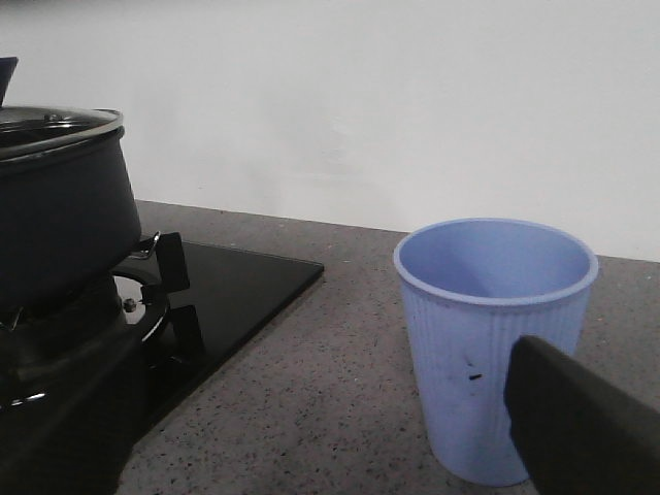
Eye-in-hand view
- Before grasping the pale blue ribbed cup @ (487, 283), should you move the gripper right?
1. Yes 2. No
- 1. Yes
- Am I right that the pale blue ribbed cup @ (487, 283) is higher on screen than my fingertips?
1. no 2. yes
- 2. yes
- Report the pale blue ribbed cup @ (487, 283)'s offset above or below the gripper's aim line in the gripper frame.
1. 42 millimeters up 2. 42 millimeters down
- 2. 42 millimeters down
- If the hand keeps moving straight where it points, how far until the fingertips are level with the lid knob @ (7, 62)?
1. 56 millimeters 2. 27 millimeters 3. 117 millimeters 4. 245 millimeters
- 4. 245 millimeters
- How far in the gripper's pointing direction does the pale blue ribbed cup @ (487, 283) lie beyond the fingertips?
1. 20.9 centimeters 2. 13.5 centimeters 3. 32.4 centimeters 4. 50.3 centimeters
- 2. 13.5 centimeters
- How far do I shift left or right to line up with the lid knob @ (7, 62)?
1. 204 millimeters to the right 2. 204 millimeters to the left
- 2. 204 millimeters to the left
